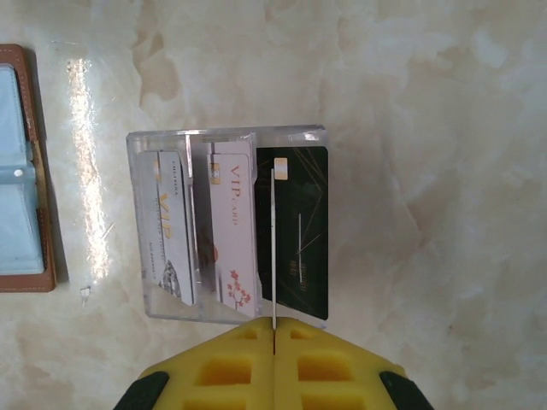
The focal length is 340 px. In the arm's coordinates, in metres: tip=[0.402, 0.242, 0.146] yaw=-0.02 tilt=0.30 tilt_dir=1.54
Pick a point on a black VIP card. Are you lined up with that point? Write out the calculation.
Black VIP card: pixel (301, 166)
Going straight down, the gripper lands at: (273, 252)
Offset right in the image ≈ 0.014 m
Offset up in the image ≈ 0.045 m
Image right, in the arm's axes = (cos(yaw), sin(yaw)) = (cos(-0.02), sin(-0.02)) = (1.000, -0.020)
Image up, in the arm's axes = (-sin(yaw), cos(yaw)) = (0.020, 1.000)
Move = offset right * image right + offset up * image up = 0.014 * (1.000, -0.020) + 0.045 * (0.020, 1.000) = (0.015, 0.045) m
New position = tip + move = (0.402, 0.242) + (0.015, 0.045) = (0.417, 0.287) m
Distance to move = sqrt(0.015^2 + 0.045^2) = 0.047 m
Lined up (within 0.02 m)? 0.047 >= 0.02, so no
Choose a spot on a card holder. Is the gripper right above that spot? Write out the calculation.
Card holder: pixel (27, 268)
Going straight down, the gripper lands at: (273, 252)
Offset right in the image ≈ -0.163 m
Offset up in the image ≈ -0.022 m
Image right, in the arm's axes = (cos(yaw), sin(yaw)) = (cos(-0.02), sin(-0.02)) = (1.000, -0.020)
Image up, in the arm's axes = (-sin(yaw), cos(yaw)) = (0.020, 1.000)
Move = offset right * image right + offset up * image up = -0.163 * (1.000, -0.020) + (-0.022) * (0.020, 1.000) = (-0.163, -0.019) m
New position = tip + move = (0.402, 0.242) + (-0.163, -0.019) = (0.239, 0.223) m
Distance to move = sqrt((-0.163)^2 + (-0.019)^2) = 0.164 m
Lined up (within 0.02 m)? 0.164 >= 0.02, so no
